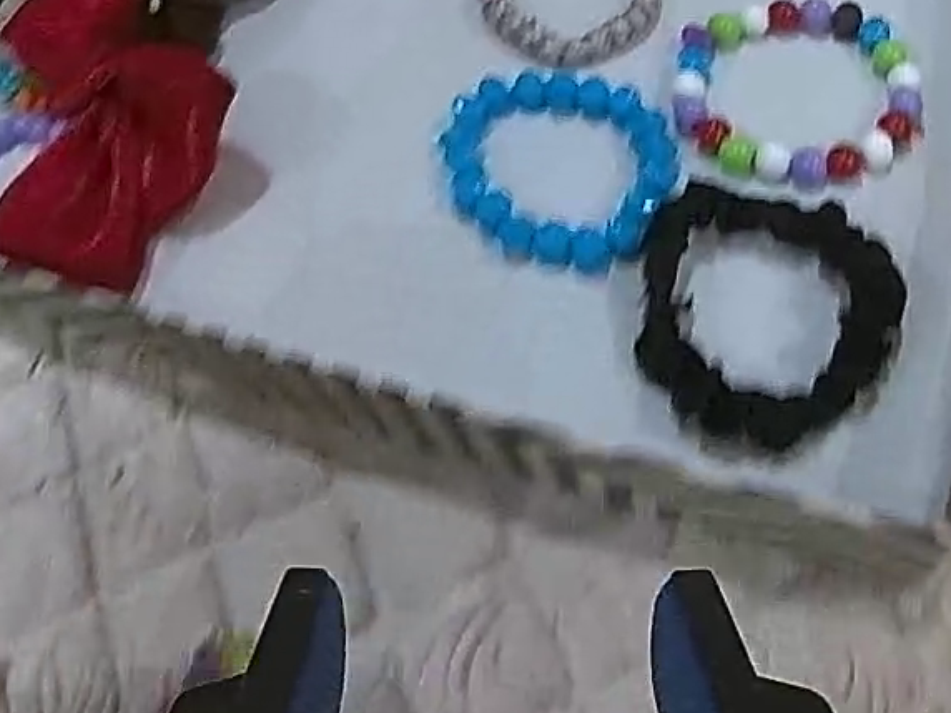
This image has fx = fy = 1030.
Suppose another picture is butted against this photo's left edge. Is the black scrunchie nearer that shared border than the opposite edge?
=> No.
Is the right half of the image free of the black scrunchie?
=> No.
